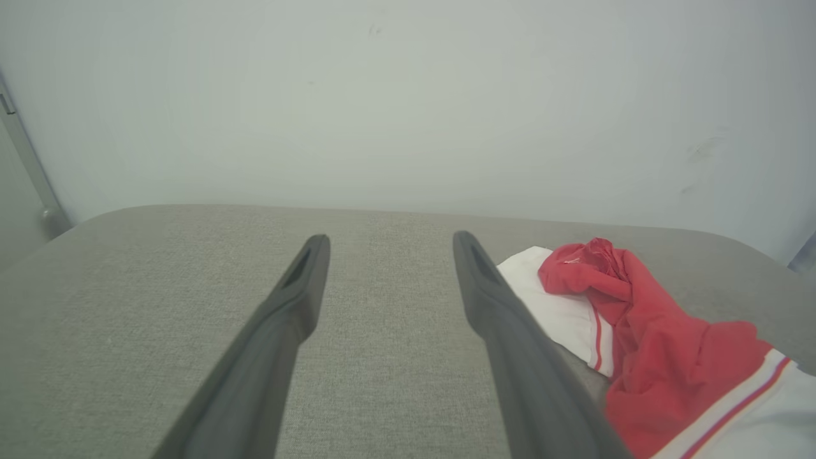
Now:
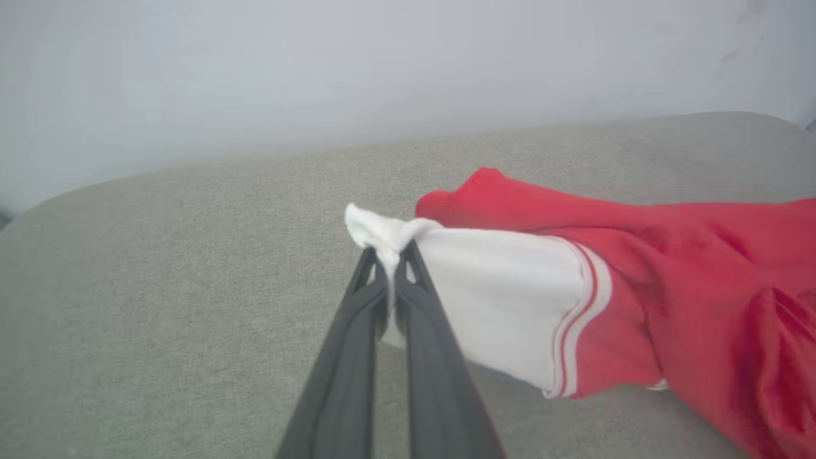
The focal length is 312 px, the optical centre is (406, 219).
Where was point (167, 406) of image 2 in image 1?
[186, 327]
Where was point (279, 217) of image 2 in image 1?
[299, 236]
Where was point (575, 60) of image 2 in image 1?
[549, 178]
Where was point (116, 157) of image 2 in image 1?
[183, 196]
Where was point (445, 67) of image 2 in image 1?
[445, 170]
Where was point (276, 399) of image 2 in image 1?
hidden
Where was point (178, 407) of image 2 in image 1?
[194, 328]
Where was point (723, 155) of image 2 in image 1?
[660, 250]
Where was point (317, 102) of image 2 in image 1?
[345, 181]
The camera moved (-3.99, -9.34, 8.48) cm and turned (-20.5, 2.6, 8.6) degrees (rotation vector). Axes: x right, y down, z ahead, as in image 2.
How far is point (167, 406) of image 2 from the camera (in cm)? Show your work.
Match in image 1: (186, 327)
Lens distortion: too large to triangulate
Estimated depth ~ 18.7 cm
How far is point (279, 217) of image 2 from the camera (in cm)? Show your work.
Match in image 1: (299, 236)
Lens distortion: small
Without the rotation = (299, 236) rotated by (20.5, -2.6, -8.6) degrees = (274, 139)
Shift in y = 139 - 217 = -78 px
Pixels from centre = 139 - 219 = -80 px
Depth = (focal length * move down - pixels from centre * move ahead) / shift = (312 * (-9.34) - (-80) * 8.48) / (-78) = (-2914.08 - (-678.4)) / (-78) = -2235.68 / (-78) = 28.7 cm
